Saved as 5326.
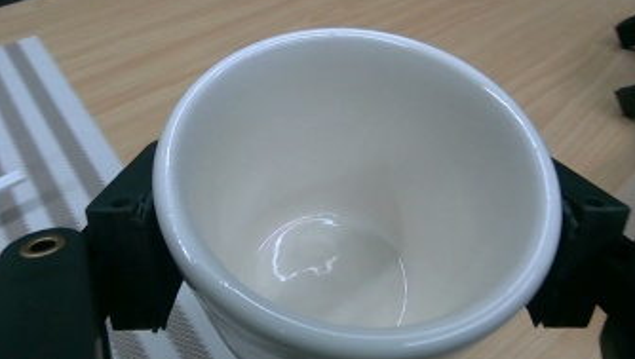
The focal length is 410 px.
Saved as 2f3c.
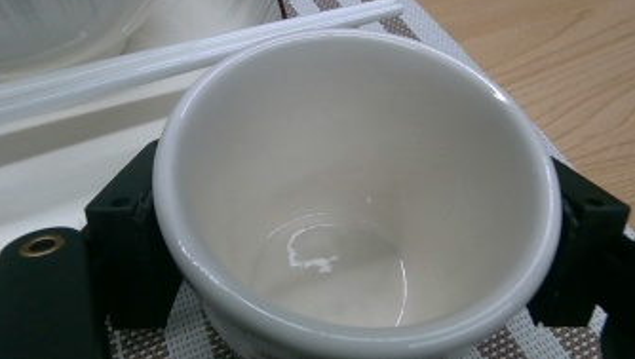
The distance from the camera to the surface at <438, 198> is 0.101 meters.
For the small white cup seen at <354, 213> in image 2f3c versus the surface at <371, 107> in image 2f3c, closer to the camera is the surface at <371, 107> in image 2f3c.
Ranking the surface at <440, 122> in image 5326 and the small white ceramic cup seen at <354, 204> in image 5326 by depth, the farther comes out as the small white ceramic cup seen at <354, 204> in image 5326.
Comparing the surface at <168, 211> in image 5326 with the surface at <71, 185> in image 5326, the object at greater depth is the surface at <71, 185> in image 5326.
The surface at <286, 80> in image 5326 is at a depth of 0.101 meters.
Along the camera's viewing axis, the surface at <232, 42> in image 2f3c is 0.129 meters out.
